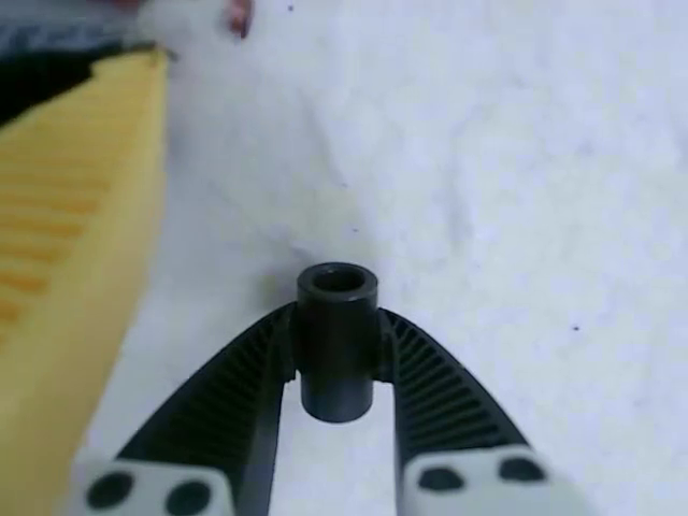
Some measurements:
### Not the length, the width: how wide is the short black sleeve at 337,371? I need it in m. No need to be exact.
About 0.02 metres.

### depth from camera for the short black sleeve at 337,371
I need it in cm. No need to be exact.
About 12 centimetres.

